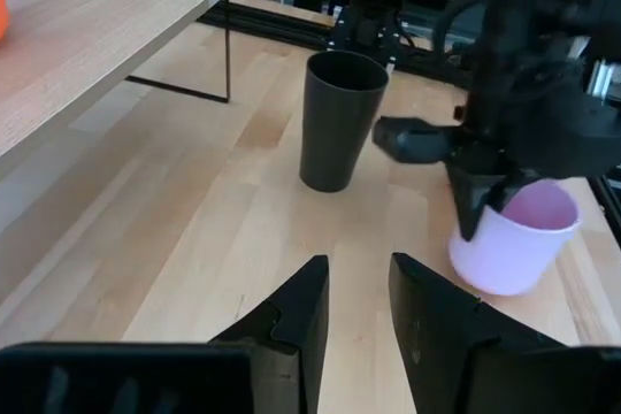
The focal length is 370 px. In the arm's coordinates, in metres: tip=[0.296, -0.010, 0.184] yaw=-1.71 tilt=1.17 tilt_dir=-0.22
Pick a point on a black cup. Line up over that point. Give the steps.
Black cup: at (340, 119)
Where the gripper would land: below the image
Error right in the image ≈ 0.025 m
Error up in the image ≈ 0.240 m
Image right, in the arm's axes = (cos(yaw), sin(yaw)) = (cos(-1.71), sin(-1.71)) = (-0.139, -0.990)
Image up, in the arm's axes = (-sin(yaw), cos(yaw)) = (0.990, -0.139)
Move = error right × image right + error up × image up = 0.025 × (-0.139, -0.990) + 0.240 × (0.990, -0.139) = (0.234, -0.058) m
Target = tip + move = (0.296, -0.010) + (0.234, -0.058) = (0.530, -0.068) m
Length of the move = √(0.234² + (-0.058)²) = 0.241 m
Lined up to begin with (within 0.02 m)? 0.241 ≥ 0.02, so no
